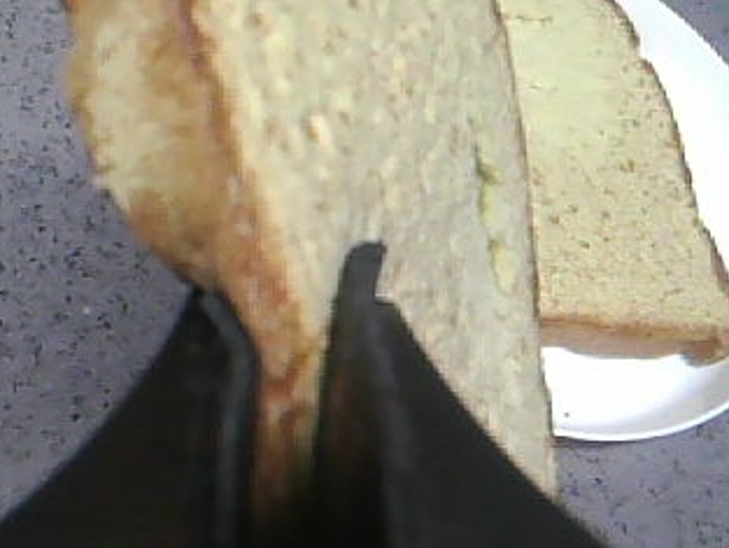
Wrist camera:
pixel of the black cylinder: No black cylinder in this image
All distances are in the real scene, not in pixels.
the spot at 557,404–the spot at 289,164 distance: 24 centimeters
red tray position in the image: Not visible
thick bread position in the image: 301,75
